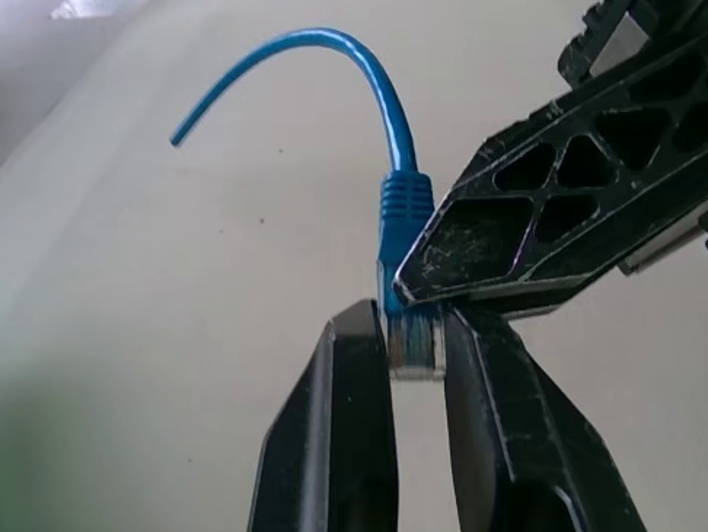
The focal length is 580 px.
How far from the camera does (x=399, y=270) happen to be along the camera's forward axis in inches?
3.65

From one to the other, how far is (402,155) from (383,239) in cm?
2.5

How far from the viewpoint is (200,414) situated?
17.5 cm

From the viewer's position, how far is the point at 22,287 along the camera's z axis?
227 mm

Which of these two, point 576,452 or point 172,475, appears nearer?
point 576,452

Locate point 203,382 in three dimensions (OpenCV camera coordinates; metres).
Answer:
(-0.048, 0.038, 0.185)

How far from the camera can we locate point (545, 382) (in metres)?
0.071

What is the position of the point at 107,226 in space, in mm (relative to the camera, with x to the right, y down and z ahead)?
(-108, -17, 253)

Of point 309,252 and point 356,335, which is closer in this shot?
point 356,335

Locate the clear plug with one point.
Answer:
(414, 343)

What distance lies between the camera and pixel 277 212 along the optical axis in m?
0.249

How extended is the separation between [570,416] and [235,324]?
15.2cm

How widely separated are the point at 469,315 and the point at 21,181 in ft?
0.901

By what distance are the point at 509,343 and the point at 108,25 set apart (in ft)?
1.559

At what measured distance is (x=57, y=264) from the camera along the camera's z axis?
0.236 m

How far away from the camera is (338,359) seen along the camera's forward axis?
7.6cm

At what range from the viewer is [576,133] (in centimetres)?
9.5

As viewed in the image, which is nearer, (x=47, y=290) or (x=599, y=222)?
(x=599, y=222)
